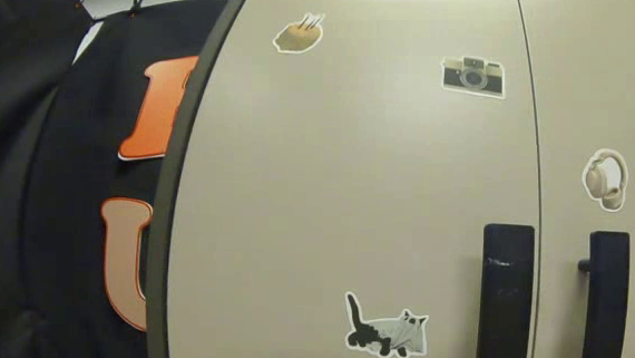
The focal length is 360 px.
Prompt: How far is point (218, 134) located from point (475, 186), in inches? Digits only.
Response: 7.3

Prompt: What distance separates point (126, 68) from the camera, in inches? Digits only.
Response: 33.9

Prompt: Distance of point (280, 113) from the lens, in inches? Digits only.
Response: 10.0

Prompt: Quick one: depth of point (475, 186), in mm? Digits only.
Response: 211

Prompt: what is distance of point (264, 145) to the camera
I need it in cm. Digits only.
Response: 24.7

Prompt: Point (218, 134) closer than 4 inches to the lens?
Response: No.

